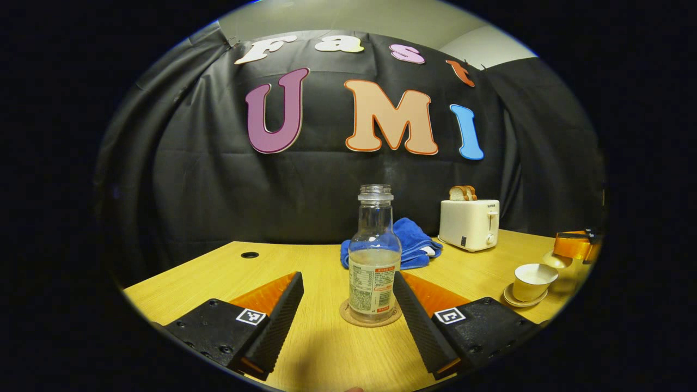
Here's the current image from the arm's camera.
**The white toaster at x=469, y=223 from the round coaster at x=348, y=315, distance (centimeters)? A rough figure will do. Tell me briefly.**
About 41 cm.

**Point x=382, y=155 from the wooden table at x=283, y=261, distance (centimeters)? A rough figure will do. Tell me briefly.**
About 44 cm.

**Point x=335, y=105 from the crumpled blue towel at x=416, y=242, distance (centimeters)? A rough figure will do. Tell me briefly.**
About 51 cm.

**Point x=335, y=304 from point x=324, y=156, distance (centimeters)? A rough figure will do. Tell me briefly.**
About 43 cm.

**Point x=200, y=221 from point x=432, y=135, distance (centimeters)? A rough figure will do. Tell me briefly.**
About 94 cm.

